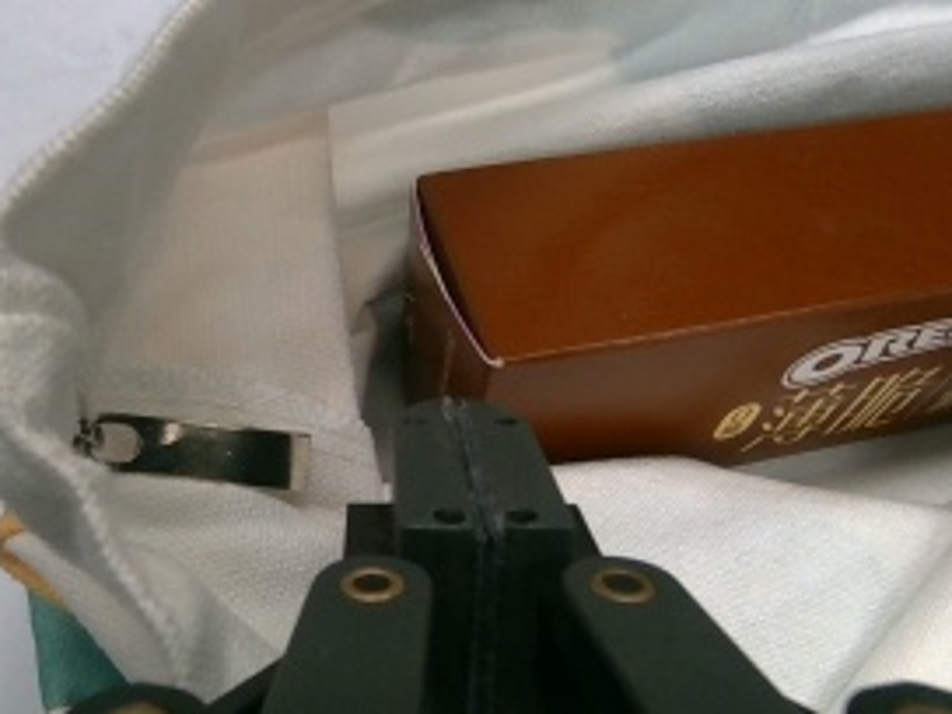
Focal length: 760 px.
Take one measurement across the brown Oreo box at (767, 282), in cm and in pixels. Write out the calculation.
Actual size ≈ 6.7 cm
Edges: (748, 135), (790, 454)
Size in pixels = √((790 - 748)² + (454 - 135)²) = 322 px
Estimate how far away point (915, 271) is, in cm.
13.1
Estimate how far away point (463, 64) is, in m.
0.16
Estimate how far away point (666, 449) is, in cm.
14.8
